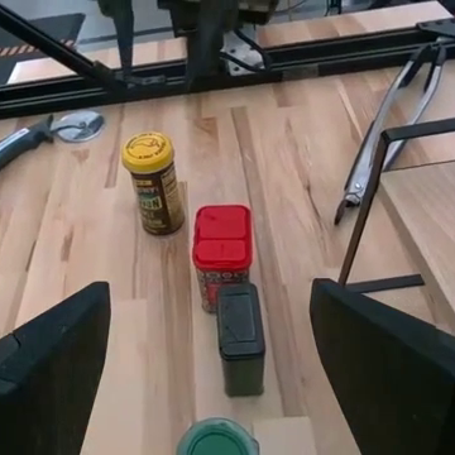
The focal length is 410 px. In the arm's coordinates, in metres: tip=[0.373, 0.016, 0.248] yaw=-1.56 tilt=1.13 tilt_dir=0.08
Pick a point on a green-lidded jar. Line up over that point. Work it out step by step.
Green-lidded jar: at (212, 434)
Where the gripper would land: below the picture
Gap right in the picture ≈ -0.010 m
Gap up in the picture ≈ 0.011 m
Picture right, in the arm's axes = (cos(yaw), sin(yaw)) = (cos(-1.56), sin(-1.56)) = (0.011, -1.000)
Picture up, in the arm's axes = (-sin(yaw), cos(yaw)) = (1.000, 0.011)
Move = gap right × picture right + gap up × picture up = -0.010 × (0.011, -1.000) + 0.011 × (1.000, 0.011) = (0.011, 0.010) m
Target = tip + move = (0.373, 0.016) + (0.011, 0.010) = (0.384, 0.026) m
Length of the move = √(0.011² + 0.010²) = 0.015 m
Lined up to begin with (within 0.02 m)? 0.015 < 0.02, so yes
